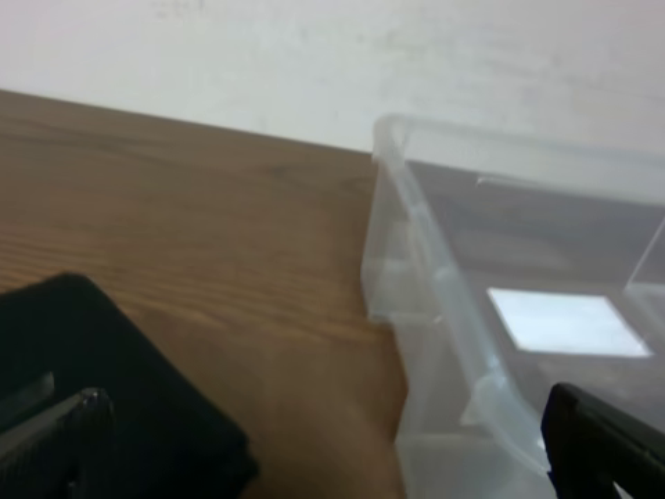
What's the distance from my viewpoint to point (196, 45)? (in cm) 53.2cm.
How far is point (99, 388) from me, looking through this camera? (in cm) 22.0cm.
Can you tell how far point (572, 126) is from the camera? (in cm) 58.5cm.
